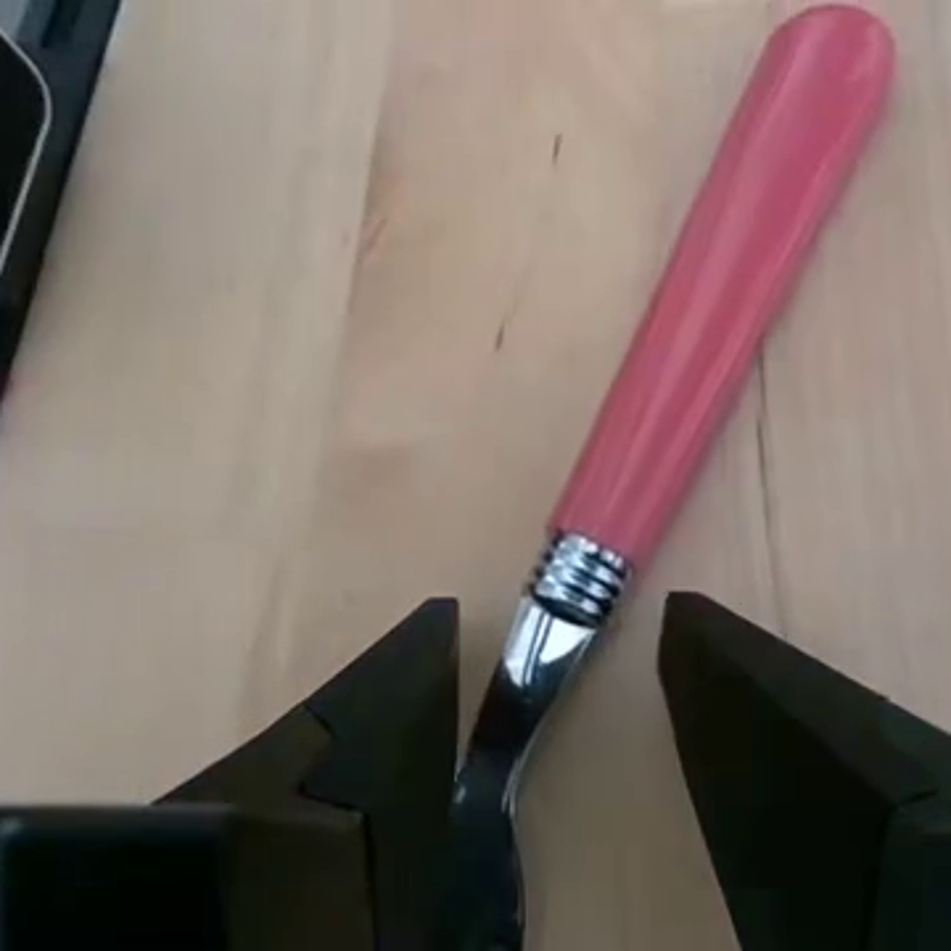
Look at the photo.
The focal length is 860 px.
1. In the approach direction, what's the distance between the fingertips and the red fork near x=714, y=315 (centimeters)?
0.8 cm
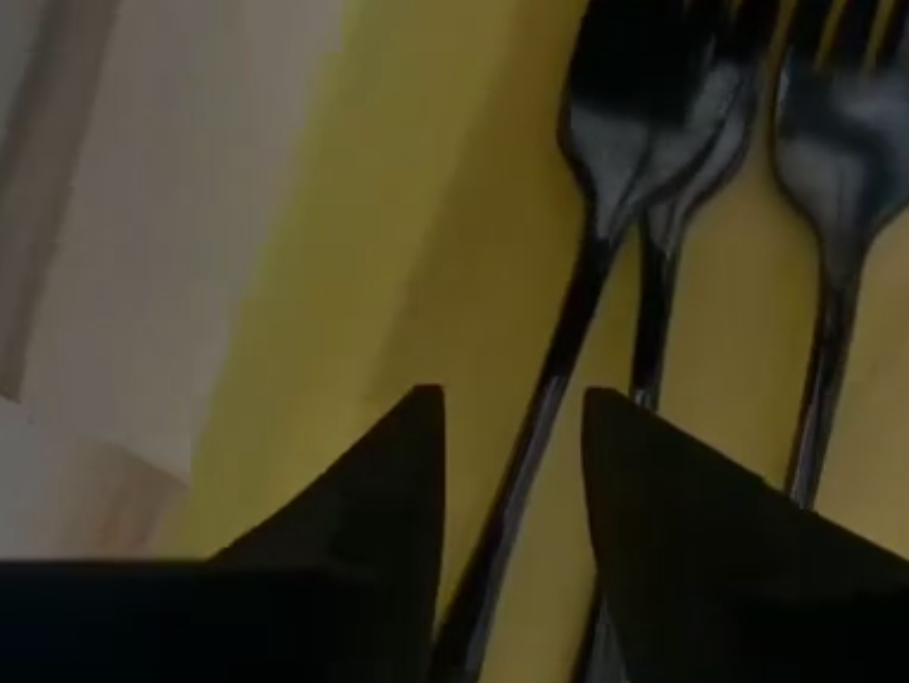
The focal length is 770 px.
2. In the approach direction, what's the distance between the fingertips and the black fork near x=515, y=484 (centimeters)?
2.3 cm
